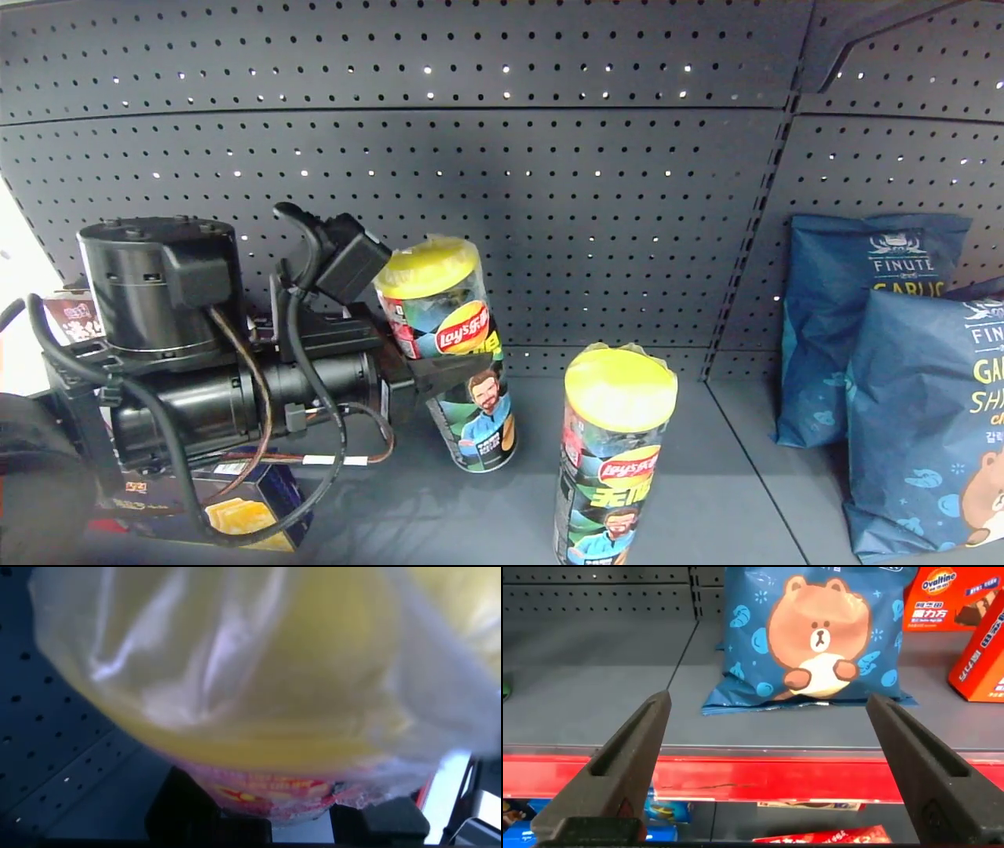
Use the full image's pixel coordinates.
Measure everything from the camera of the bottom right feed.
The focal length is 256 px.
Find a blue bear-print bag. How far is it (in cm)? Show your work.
Location: (817, 637)
Edge pixels: (724, 640), (901, 640)
Size in pixels = 901 - 724 = 177 px
True size ≈ 14.7 cm
Distance = focal length × true size / size in pixels = 256 × 14.7 / 177 = 21.3 cm
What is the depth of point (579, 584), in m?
0.37
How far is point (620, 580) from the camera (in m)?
0.36
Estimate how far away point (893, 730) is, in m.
0.10
